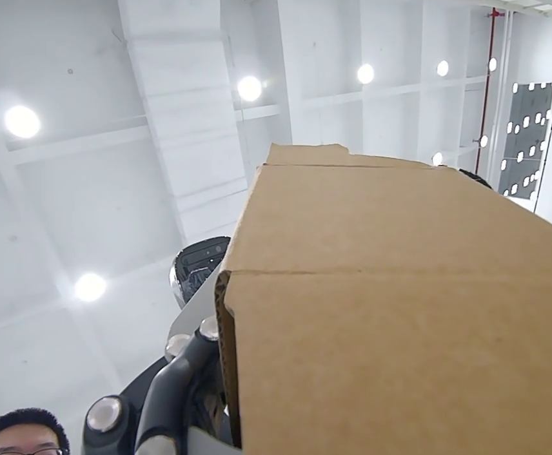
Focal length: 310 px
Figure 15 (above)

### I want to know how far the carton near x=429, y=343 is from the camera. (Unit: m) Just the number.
0.06

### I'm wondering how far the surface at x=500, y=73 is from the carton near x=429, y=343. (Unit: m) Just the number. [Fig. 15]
7.98

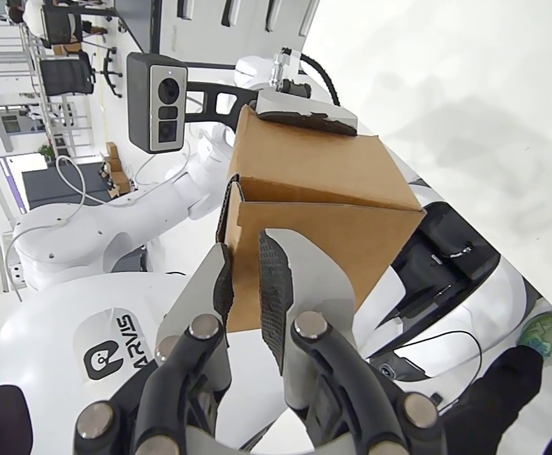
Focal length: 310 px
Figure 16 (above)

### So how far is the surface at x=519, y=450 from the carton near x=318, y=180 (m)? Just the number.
1.66

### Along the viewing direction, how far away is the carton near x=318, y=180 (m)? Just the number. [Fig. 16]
0.14

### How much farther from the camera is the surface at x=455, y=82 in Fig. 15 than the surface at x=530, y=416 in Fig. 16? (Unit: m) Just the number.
4.75

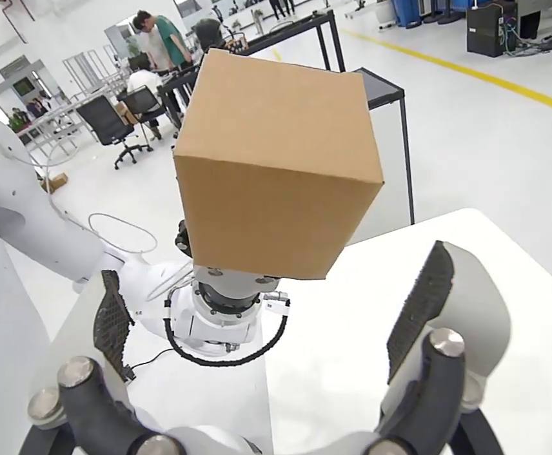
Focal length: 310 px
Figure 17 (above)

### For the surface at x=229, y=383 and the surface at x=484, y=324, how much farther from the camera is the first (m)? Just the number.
1.31

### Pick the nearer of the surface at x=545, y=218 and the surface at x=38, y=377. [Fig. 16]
surface at x=38, y=377

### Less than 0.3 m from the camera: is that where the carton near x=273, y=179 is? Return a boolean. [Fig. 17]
True

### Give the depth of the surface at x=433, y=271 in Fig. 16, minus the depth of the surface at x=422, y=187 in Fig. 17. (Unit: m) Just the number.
-0.98

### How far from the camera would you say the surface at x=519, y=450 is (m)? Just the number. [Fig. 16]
1.10

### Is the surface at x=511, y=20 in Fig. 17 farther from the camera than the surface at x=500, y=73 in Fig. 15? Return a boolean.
False

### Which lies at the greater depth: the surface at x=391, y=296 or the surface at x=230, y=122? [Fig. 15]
surface at x=230, y=122

